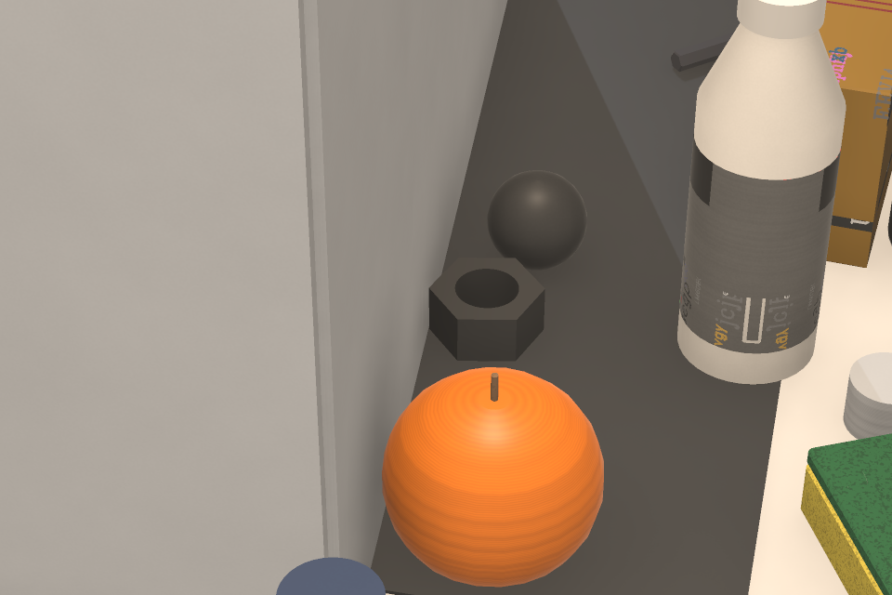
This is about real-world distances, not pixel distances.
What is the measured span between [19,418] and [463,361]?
228mm

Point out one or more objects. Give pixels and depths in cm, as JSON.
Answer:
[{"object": "nut", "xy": [486, 309], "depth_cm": 84.4}]

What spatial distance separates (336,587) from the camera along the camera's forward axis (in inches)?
24.11

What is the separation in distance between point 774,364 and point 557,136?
181 millimetres

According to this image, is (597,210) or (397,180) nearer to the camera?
(397,180)

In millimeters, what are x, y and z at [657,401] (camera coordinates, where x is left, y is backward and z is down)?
(-79, -833, 39)

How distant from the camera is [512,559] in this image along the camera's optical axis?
0.723m

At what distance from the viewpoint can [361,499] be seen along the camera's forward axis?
72.9 cm

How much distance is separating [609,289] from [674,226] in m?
0.051

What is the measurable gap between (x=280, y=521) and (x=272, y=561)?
0.059 ft

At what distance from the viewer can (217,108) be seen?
587 millimetres

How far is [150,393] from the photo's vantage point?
0.653 meters

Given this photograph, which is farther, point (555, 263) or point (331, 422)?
point (555, 263)

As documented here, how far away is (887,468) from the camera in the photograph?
0.763 m

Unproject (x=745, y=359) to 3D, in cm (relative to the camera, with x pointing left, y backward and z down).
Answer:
(-11.2, -83.4, 2.3)

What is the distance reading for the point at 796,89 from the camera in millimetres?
769

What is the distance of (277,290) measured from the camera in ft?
2.042

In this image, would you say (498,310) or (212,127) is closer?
(212,127)
